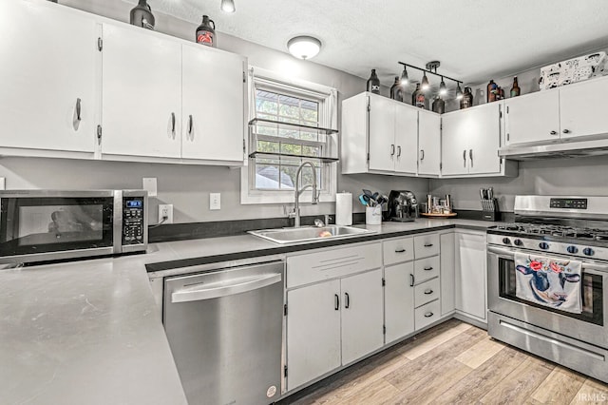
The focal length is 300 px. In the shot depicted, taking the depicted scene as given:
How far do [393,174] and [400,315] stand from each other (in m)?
1.33

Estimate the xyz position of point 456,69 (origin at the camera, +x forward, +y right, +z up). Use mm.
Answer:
(2955, 1504, 1307)

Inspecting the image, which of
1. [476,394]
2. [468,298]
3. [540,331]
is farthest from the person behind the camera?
[468,298]

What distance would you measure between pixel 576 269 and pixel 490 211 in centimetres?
116

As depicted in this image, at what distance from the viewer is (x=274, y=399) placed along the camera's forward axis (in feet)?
5.65

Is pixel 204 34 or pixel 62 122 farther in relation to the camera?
pixel 204 34

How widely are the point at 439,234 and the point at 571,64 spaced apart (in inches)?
69.4

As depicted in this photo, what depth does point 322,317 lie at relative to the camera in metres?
1.92

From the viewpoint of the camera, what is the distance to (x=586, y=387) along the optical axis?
6.36ft

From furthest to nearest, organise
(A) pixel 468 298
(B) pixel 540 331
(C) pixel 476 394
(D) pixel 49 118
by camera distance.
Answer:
(A) pixel 468 298 → (B) pixel 540 331 → (C) pixel 476 394 → (D) pixel 49 118

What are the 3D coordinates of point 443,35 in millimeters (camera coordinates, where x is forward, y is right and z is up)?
(2320, 1078, 1291)

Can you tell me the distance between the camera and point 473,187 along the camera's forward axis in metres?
3.41

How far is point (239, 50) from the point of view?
231 centimetres

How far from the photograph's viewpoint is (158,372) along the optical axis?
0.48 m

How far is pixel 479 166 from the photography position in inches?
121

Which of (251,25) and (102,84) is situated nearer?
(102,84)

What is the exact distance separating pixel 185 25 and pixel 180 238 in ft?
4.85

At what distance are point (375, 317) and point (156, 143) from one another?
1888 mm

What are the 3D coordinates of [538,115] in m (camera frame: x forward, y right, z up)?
(2.64, 2.06, 0.77)

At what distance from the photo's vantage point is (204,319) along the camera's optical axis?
4.85ft

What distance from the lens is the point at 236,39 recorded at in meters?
2.30

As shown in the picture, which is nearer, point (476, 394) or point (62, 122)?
point (62, 122)

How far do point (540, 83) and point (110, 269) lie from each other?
3.54m
